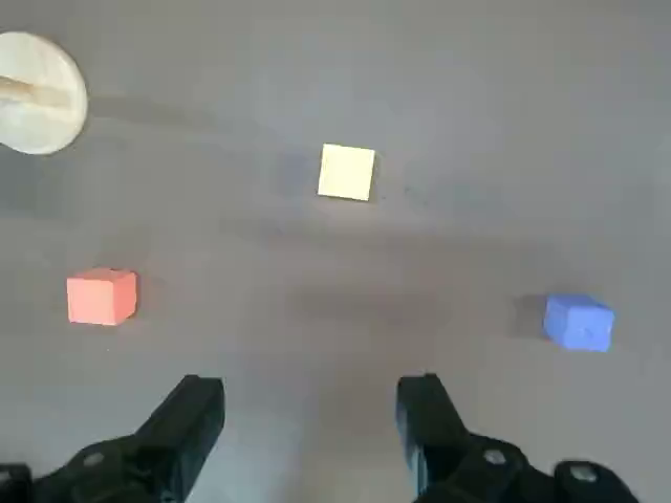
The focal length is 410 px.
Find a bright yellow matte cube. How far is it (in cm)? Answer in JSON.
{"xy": [346, 175], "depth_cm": 48.6}
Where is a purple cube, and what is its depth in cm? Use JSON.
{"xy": [579, 322], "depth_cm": 51.7}
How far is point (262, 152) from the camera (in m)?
0.542
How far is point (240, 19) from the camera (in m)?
0.511
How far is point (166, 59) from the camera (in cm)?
52.2
